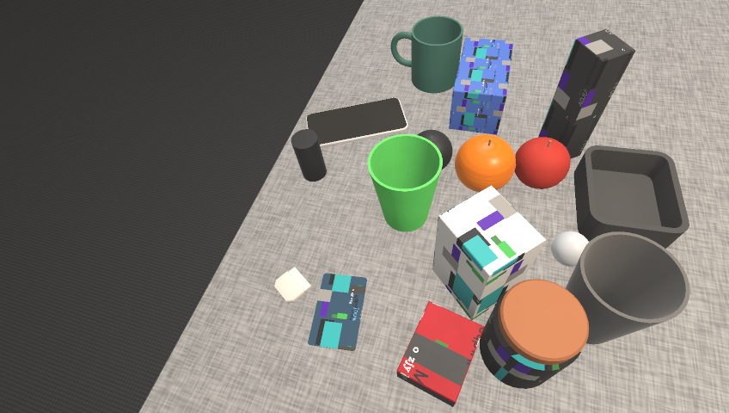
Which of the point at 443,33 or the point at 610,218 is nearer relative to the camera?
the point at 610,218

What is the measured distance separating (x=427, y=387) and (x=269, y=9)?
8.953 feet

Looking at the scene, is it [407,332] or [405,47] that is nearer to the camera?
[407,332]

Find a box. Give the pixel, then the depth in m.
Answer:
(440, 353), 0.391 m

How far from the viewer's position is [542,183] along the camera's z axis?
48.9 cm

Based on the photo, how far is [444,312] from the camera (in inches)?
16.25

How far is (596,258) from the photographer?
385 millimetres

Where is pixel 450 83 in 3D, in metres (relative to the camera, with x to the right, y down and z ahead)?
(0.139, -0.197, 0.638)

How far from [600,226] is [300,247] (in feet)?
1.163

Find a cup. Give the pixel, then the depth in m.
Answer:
[405,172], 0.499 m

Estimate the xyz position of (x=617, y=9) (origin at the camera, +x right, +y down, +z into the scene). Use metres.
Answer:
(0.463, -0.361, 0.723)

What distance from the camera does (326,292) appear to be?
1.535 ft

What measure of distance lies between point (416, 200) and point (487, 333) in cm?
15.2

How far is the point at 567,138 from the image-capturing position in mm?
499

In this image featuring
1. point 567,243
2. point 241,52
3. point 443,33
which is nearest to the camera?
point 567,243

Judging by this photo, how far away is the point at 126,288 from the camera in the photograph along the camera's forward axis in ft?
5.033

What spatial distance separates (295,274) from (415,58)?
375mm

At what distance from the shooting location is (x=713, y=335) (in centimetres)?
40.2

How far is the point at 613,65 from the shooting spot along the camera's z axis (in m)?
0.416
